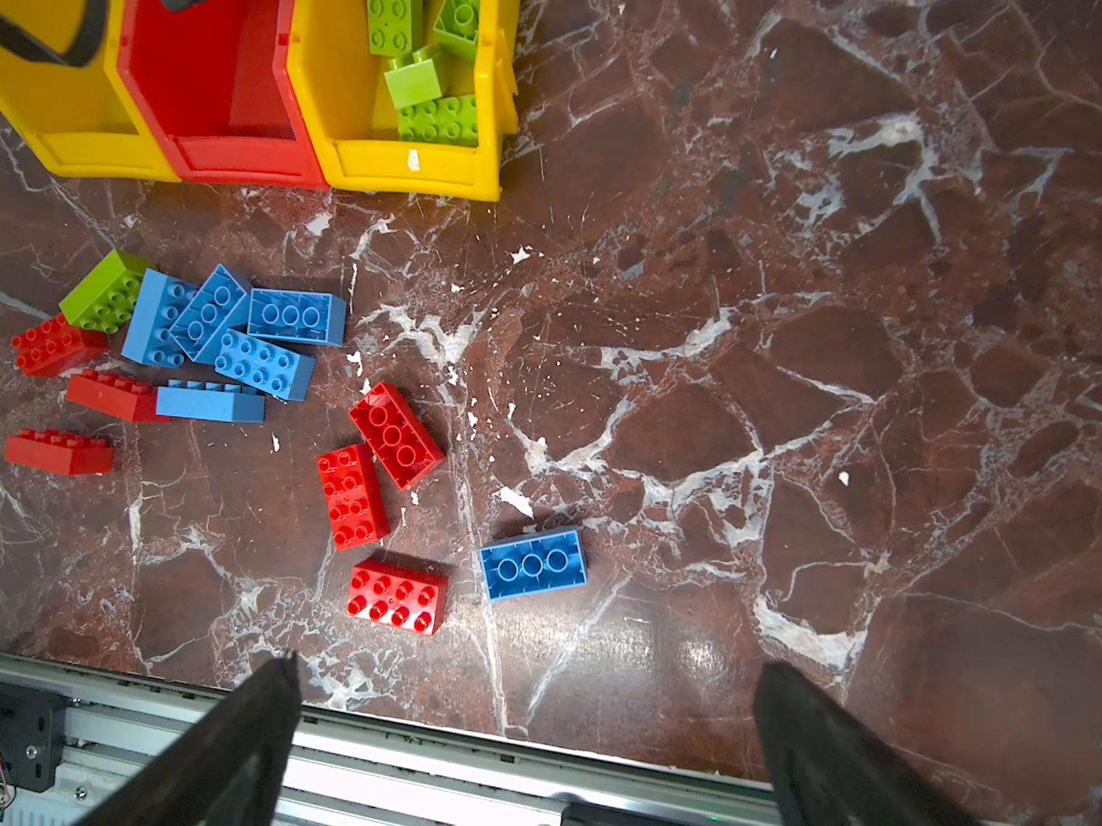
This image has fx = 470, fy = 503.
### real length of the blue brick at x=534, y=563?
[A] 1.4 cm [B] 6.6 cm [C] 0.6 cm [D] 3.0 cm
[B]

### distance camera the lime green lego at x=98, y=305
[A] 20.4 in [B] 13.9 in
[B]

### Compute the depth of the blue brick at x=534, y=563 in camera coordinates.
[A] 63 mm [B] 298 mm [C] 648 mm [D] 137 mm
[B]

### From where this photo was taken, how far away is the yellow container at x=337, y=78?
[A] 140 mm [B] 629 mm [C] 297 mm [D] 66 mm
[C]

